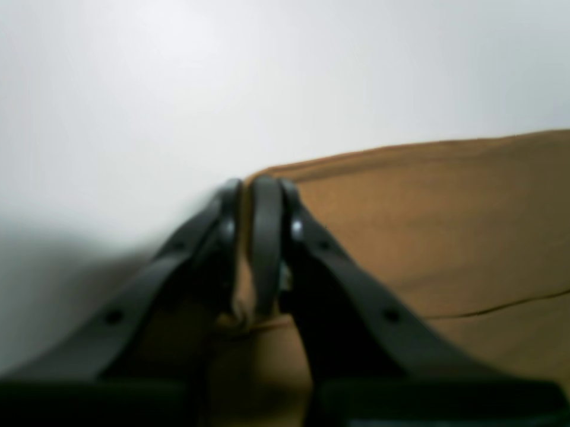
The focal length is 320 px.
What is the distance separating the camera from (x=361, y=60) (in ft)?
0.422

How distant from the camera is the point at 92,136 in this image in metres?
0.100

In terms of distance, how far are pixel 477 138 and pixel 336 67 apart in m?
0.085

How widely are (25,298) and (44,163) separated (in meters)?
0.049

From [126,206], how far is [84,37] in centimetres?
5.4

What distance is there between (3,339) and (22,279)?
0.025 m

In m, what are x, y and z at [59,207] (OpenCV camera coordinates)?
(-0.076, -0.002, 0.102)

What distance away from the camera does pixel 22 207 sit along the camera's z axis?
9.7 cm

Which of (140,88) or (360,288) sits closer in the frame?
(360,288)

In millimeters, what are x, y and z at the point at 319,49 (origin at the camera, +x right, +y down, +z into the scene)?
(12, -61, 121)

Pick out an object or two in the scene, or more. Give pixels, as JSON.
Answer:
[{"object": "T-shirt", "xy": [463, 207]}]

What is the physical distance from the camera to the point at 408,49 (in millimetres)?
136

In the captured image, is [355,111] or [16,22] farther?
[355,111]

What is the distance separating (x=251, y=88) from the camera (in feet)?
0.377

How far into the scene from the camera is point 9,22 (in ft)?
0.277

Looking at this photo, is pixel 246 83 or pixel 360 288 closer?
pixel 360 288

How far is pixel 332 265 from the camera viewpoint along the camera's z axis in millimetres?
80

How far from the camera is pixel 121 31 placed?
3.76 inches
